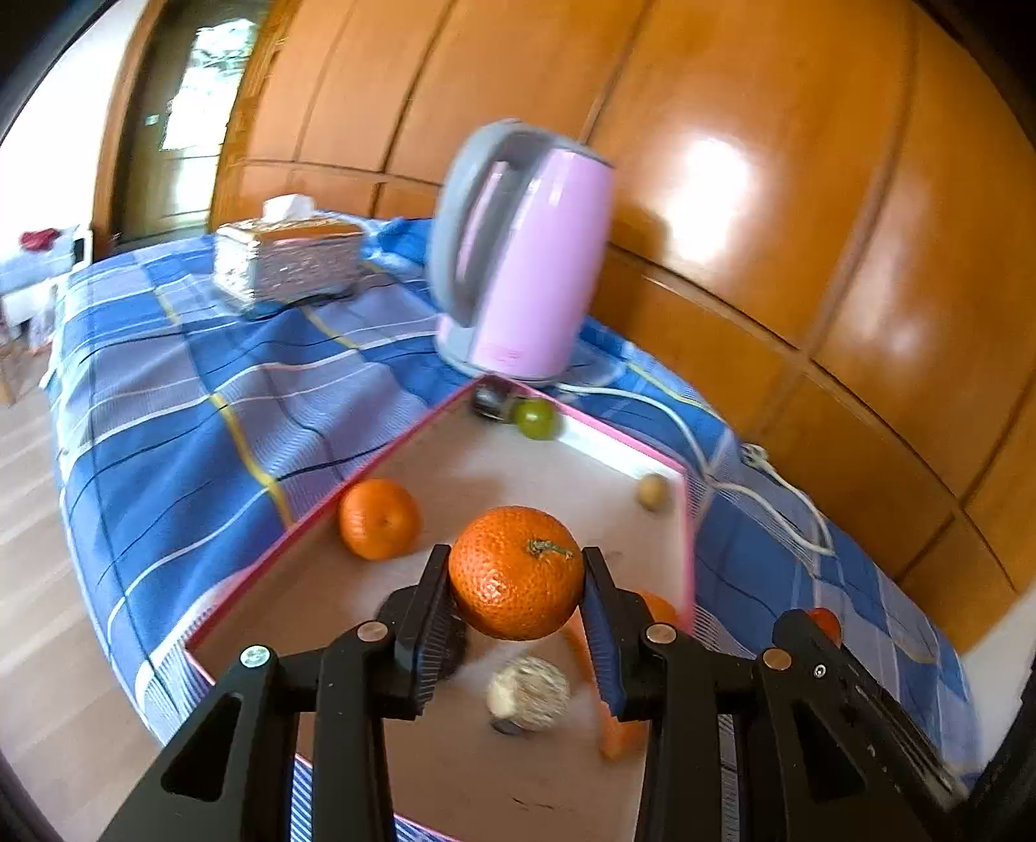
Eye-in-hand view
Query: Suppose a drawer is sized exactly for the orange seen at 516,565. Could the silver tissue box seen at 289,261 go in it?
Result: no
Query: If this image were a map with north pointing up, which of the pink kettle or the orange seen at 516,565 would lie further north?
Result: the pink kettle
Query: Pulled directly away from the camera, would the pink kettle lead the way ahead of the orange seen at 516,565?
Result: yes
